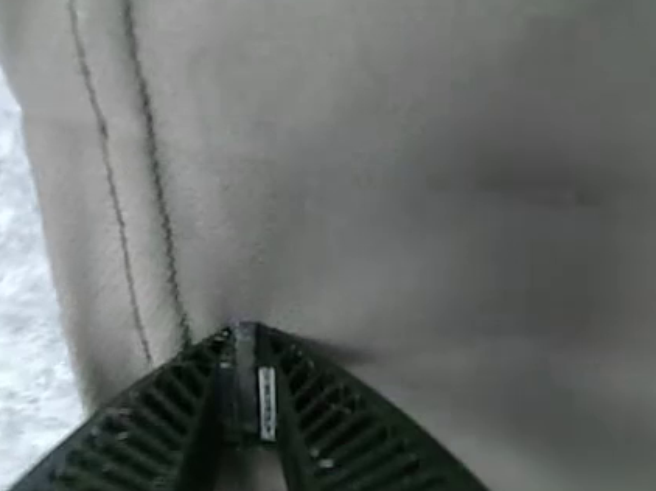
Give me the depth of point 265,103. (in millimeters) 103 millimeters
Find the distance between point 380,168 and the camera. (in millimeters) 110 millimeters
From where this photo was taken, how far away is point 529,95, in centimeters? 10.5 centimeters
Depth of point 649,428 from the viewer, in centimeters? 13.7 centimeters
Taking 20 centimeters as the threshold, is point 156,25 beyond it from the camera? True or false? false
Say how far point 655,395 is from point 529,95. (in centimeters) 6.4 centimeters
